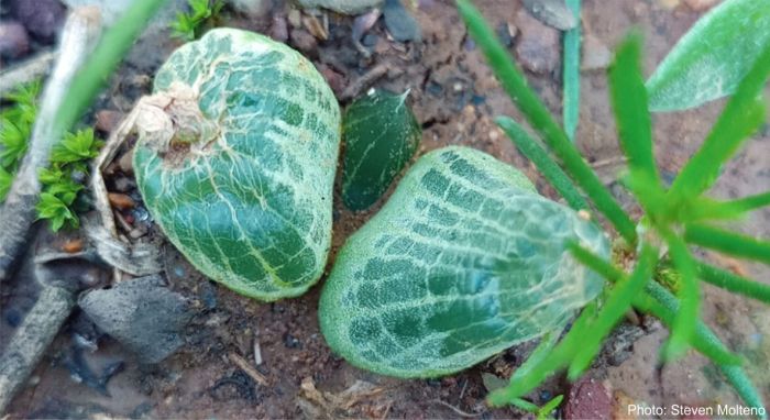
What's the depth to the thin grass leaf seen at (635, 122)?
6.8 centimeters
how wide would u say the thin grass leaf seen at (635, 122) is
0.2 centimeters
